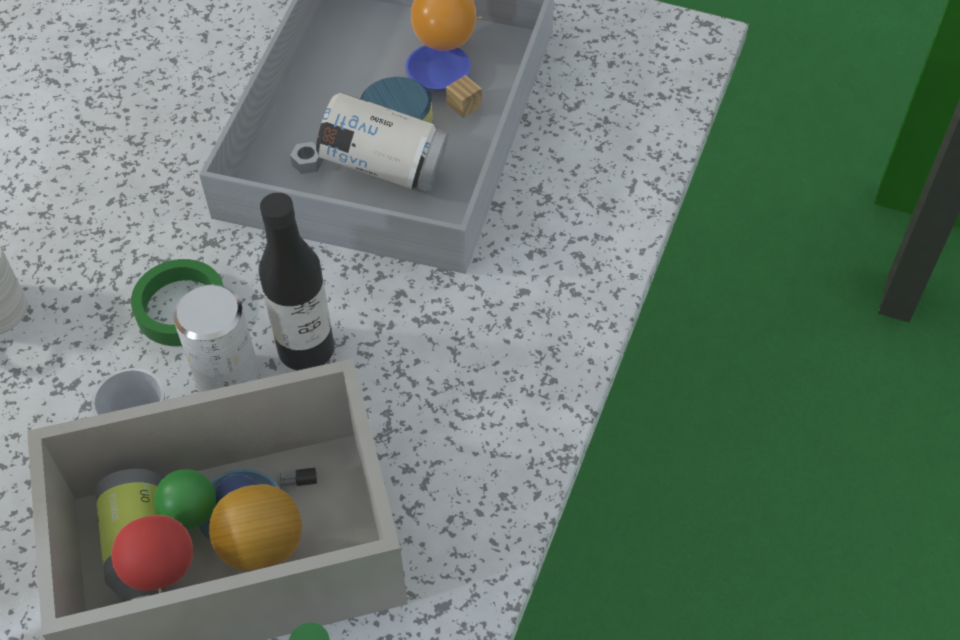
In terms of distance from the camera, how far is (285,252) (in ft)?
3.969

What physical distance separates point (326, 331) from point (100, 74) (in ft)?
1.732

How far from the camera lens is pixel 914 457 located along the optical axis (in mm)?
2028

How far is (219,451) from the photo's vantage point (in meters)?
1.260

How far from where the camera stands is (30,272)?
1427 mm

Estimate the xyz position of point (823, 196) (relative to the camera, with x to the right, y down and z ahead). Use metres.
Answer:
(0.619, -0.223, 2.339)

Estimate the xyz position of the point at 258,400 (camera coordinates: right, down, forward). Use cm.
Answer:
(-20.6, 7.5, 120.8)

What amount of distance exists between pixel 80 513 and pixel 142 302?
242 millimetres

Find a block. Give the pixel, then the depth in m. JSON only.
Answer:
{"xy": [464, 96], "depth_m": 1.532}

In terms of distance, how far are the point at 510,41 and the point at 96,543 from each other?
797 millimetres

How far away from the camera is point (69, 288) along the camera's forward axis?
4.638 ft

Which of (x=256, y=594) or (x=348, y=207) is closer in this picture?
(x=256, y=594)

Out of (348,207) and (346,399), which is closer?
(346,399)

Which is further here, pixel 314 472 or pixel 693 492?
pixel 693 492

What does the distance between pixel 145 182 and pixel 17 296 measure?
0.213 meters

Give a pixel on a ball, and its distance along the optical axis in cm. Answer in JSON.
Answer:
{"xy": [185, 498], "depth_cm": 117.1}

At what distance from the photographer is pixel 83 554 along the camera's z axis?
1.228 metres

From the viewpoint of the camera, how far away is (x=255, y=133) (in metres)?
1.530

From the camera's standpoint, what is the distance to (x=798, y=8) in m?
2.628
